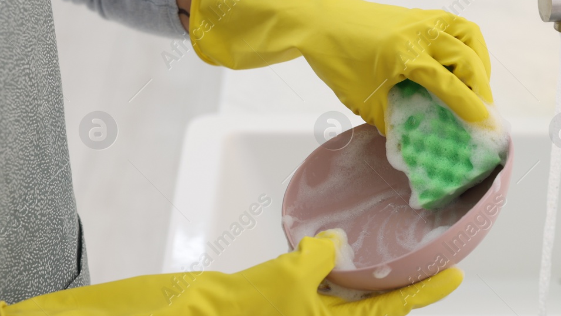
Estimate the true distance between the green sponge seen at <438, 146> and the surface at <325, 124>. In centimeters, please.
The distance of the green sponge seen at <438, 146> from the surface at <325, 124> is about 38.8 centimetres.
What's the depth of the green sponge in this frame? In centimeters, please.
The green sponge sits 80.8 centimetres from the camera.
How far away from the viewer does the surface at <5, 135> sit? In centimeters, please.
The surface at <5, 135> is at a depth of 72.3 centimetres.
